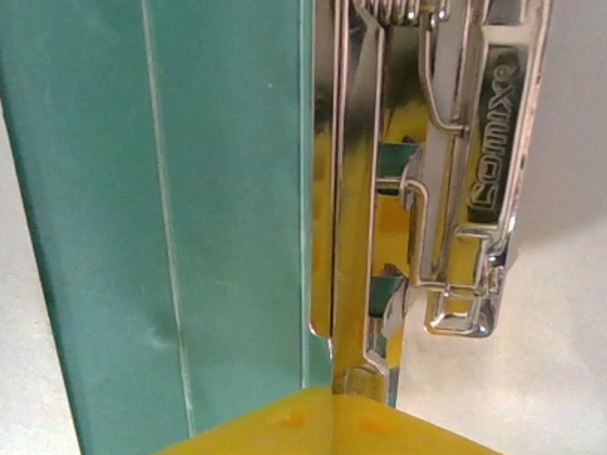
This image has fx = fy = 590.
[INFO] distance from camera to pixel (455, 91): 3in
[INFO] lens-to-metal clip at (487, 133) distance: 3in
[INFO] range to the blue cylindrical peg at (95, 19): can't see any blue cylindrical peg
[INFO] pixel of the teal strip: (195, 133)
